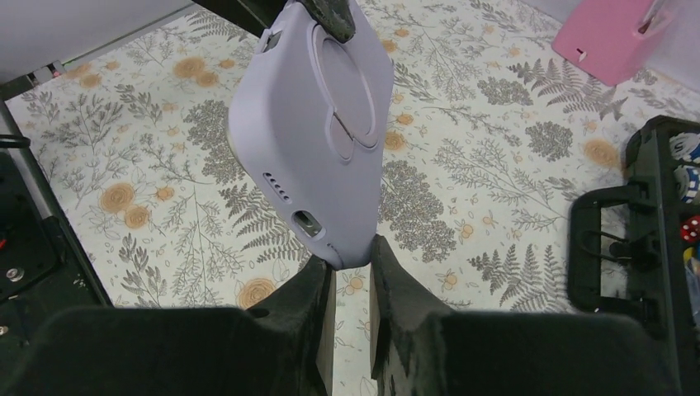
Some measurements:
checking depth order, the point at (333, 223) or the point at (383, 97) nearer the camera? Answer in a sentence.
Answer:
For the point at (333, 223) versus the point at (383, 97), closer to the camera is the point at (333, 223).
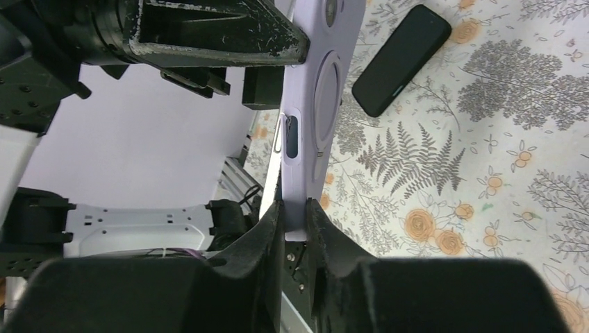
checking depth order, the point at (41, 16) or the point at (212, 203) nearer the camera? Answer in a sentence.
Answer:
For the point at (41, 16) versus the point at (212, 203), closer to the camera is the point at (41, 16).
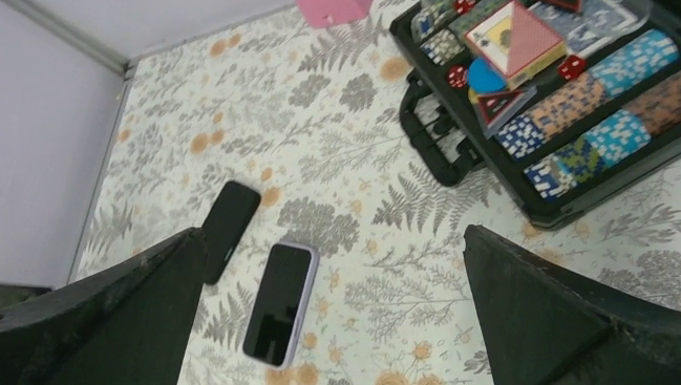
checking depth order, the point at (451, 46) or the point at (601, 309) nearer the camera? Answer in a sentence.
Answer:
For the point at (451, 46) versus the point at (601, 309), closer to the camera is the point at (601, 309).
